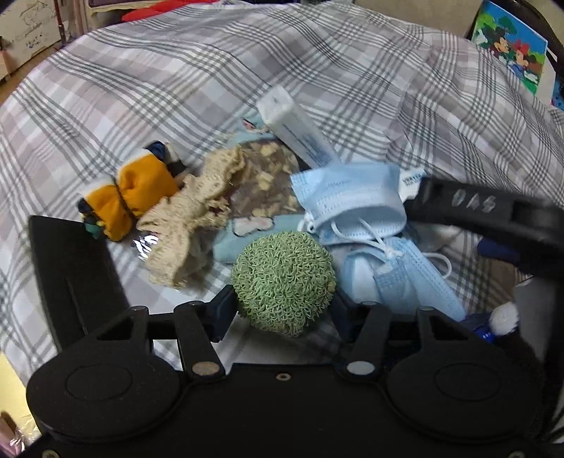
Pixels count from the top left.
The spot at column 427, row 109 has a depth from the camera of 13.9 inches.
The spot at column 420, row 74 has a depth from the camera of 13.6 inches.
Measured point to point, the spot at column 434, row 140 and the spot at column 420, row 74 are 6.2 inches apart.
The estimated depth of the spot at column 434, row 140 from the camera is 11.7 inches.
